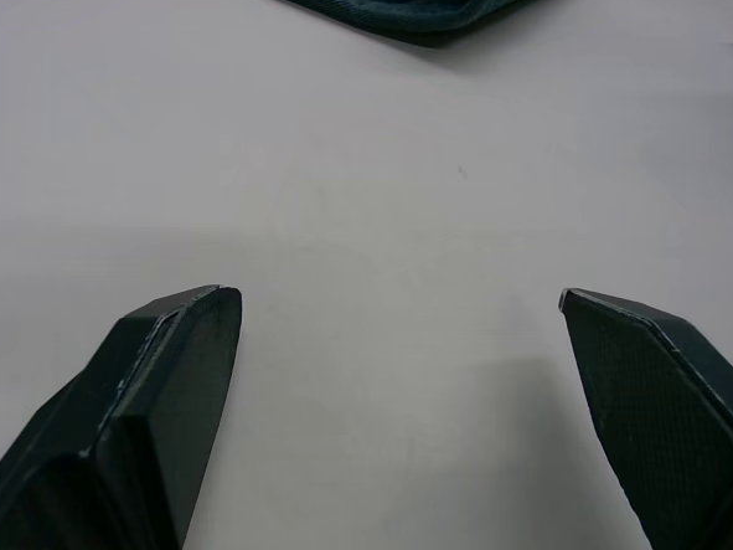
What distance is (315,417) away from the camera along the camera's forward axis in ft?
0.34

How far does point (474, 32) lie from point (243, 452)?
0.21m

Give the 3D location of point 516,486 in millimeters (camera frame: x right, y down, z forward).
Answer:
(30, 42, 96)

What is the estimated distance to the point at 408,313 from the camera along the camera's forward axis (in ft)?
0.40

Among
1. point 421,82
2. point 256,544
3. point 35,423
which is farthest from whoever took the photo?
point 421,82

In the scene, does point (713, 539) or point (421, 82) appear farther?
point (421, 82)

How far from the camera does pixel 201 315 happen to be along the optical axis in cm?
7.8

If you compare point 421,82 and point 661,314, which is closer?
point 661,314

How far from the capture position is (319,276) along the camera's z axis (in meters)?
0.12

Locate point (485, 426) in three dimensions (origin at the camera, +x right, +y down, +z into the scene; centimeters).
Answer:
(2.6, 3.3, 10.4)

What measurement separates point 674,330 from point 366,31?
0.624ft

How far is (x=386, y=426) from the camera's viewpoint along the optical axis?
0.10 m

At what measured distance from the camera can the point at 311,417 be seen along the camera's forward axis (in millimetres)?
104

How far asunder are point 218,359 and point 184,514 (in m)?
0.03

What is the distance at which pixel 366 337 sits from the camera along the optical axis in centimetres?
11.8

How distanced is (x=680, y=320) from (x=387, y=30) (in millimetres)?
181

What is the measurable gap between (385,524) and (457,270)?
2.64 inches

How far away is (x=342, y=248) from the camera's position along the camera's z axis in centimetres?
13.1

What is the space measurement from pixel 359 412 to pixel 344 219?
0.182 ft

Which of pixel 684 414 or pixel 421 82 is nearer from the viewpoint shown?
pixel 684 414

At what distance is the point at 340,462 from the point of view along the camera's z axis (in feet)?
0.32

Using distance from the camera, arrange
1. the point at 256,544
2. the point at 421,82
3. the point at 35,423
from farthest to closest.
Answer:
the point at 421,82
the point at 256,544
the point at 35,423

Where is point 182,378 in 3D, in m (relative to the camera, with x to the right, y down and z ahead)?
(-0.026, 0.014, 0.068)
